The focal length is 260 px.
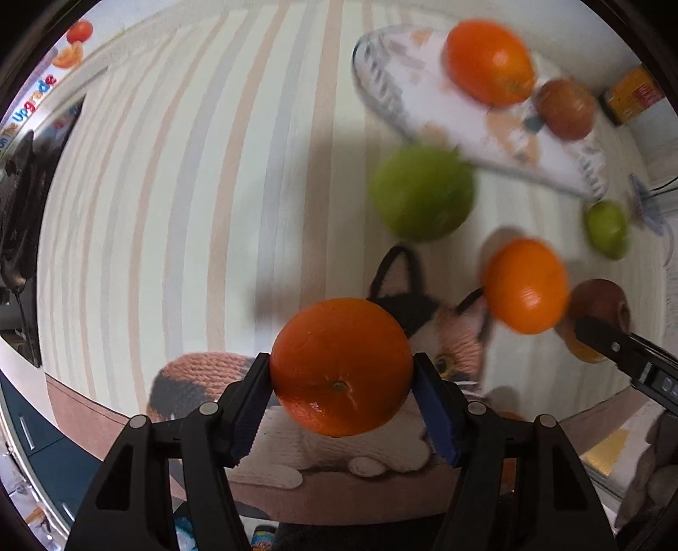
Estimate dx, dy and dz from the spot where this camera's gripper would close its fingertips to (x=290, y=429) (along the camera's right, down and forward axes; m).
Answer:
(-0.034, 0.062, 0.027)

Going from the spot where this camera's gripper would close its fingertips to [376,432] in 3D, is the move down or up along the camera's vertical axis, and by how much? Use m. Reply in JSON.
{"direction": "down", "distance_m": 0.065}

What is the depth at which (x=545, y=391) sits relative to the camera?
0.164m

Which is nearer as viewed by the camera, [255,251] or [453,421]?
[453,421]

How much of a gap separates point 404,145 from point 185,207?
0.165 metres

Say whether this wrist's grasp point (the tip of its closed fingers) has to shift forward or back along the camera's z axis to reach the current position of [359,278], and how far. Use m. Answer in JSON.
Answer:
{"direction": "forward", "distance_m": 0.031}

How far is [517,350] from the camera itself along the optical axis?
6.44 inches

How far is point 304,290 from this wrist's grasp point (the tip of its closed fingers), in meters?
0.050

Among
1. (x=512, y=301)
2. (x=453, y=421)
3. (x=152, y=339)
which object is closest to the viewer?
(x=453, y=421)

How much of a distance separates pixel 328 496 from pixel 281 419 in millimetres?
81

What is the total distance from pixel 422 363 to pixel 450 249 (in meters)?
0.095

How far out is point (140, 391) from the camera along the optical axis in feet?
0.503

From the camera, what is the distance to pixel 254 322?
159 mm

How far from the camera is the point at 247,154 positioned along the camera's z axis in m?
0.161

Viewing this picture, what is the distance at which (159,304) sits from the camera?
156 millimetres

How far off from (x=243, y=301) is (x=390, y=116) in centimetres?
15.9

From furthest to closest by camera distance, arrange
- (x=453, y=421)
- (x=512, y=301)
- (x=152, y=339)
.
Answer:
(x=152, y=339), (x=512, y=301), (x=453, y=421)

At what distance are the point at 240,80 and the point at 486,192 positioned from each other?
0.228m

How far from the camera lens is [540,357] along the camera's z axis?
164 mm

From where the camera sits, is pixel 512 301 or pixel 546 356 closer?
pixel 512 301

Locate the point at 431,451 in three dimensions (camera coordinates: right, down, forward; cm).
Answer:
(6.8, 12.3, 16.0)

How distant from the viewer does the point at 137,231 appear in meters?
0.157

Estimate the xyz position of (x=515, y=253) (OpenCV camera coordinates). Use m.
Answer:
(0.097, -0.019, 0.121)

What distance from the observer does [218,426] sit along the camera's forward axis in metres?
0.065

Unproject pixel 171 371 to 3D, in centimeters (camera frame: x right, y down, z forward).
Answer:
(-12.4, 6.1, 15.5)

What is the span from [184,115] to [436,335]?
0.886ft
